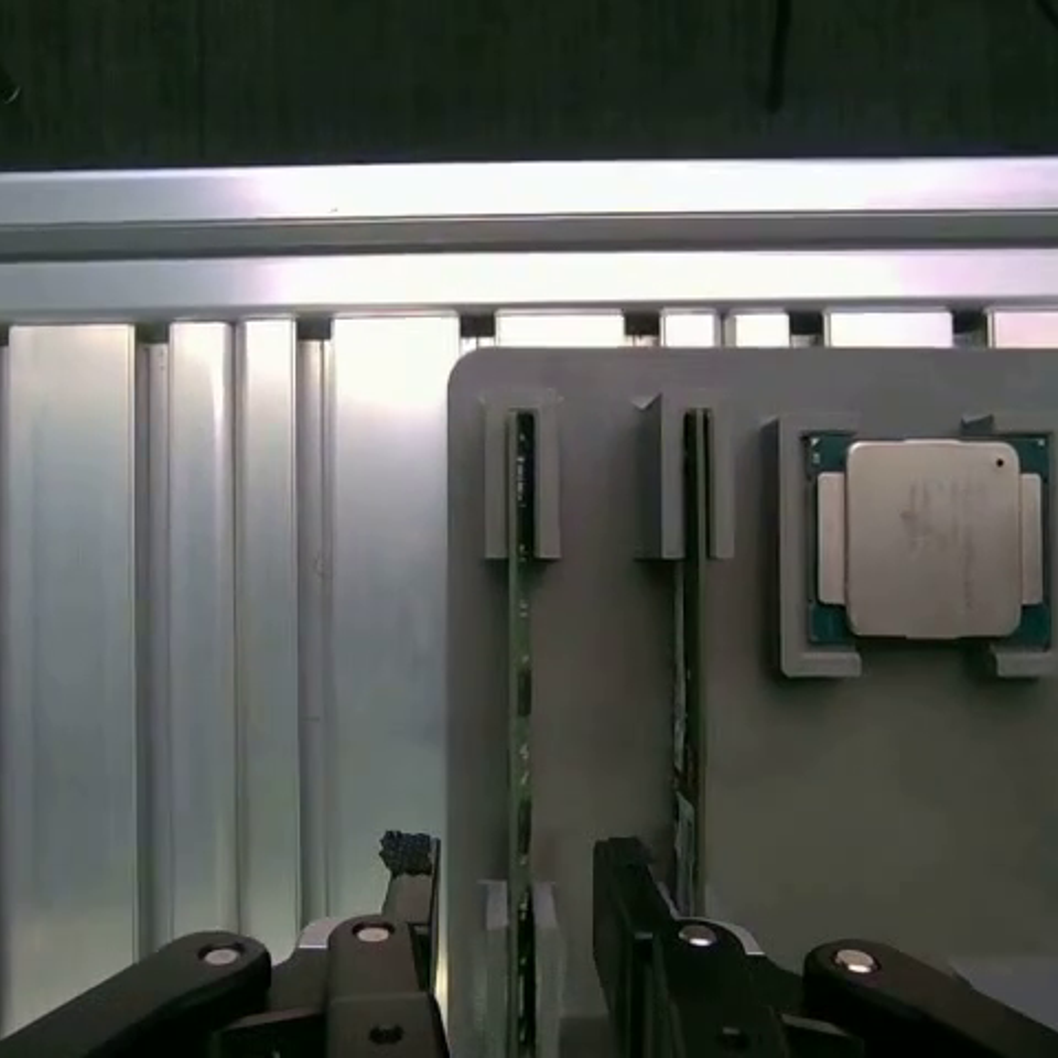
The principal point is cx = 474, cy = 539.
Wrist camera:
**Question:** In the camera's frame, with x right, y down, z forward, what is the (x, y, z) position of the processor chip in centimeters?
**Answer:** (9.8, -0.1, 18.7)

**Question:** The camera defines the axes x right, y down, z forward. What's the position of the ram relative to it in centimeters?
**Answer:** (1.0, 2.7, 18.7)

